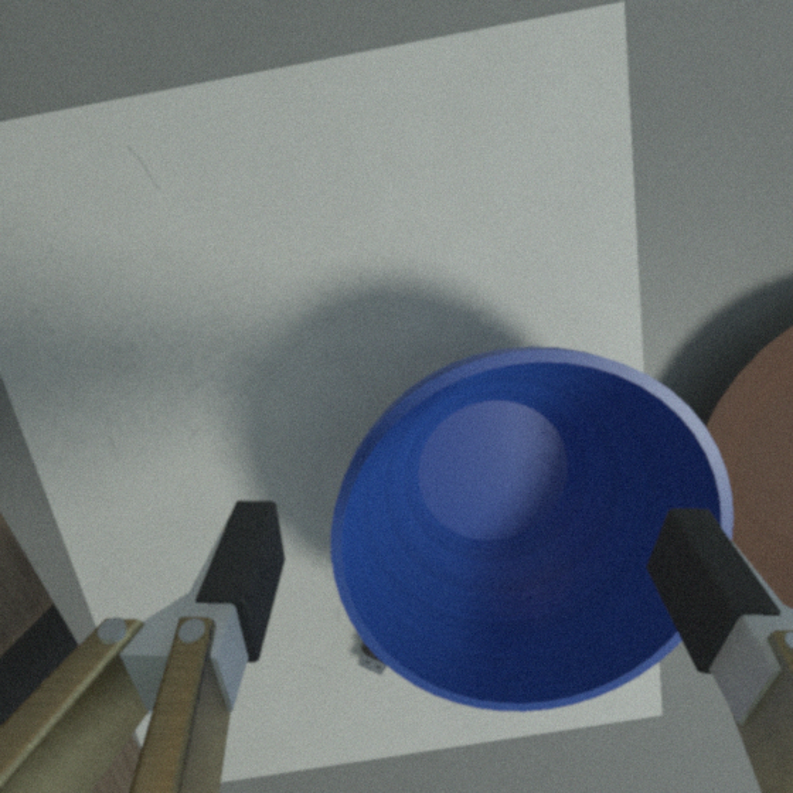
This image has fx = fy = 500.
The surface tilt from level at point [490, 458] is 0°.
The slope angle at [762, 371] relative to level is 33°.
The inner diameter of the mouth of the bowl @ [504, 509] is 131 millimeters.
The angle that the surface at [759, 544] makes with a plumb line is 62°.
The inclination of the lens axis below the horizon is 76°.
